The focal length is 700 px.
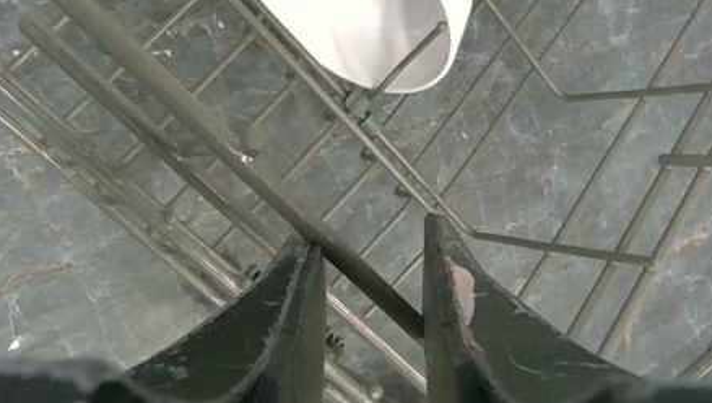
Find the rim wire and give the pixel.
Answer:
(90, 30)

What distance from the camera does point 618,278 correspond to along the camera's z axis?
507mm

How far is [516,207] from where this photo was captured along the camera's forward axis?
18.09 inches

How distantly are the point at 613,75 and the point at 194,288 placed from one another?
0.330 metres

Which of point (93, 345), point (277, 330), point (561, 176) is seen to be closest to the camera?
point (277, 330)

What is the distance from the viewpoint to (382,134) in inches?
16.00

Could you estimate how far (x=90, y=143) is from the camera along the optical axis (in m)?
0.335

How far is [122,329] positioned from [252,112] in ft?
0.408

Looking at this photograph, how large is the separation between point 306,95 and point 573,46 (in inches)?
8.16

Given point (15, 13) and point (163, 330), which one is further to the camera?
point (163, 330)

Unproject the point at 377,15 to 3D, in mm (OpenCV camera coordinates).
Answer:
(11, -93, 344)

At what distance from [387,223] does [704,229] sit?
0.297m

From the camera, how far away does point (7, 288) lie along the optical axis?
323mm

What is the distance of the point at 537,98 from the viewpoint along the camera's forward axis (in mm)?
465

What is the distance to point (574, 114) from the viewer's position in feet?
1.576

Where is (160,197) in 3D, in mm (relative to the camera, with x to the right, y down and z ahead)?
(-96, -3, 352)

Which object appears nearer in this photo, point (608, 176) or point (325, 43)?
point (325, 43)

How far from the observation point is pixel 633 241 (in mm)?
510
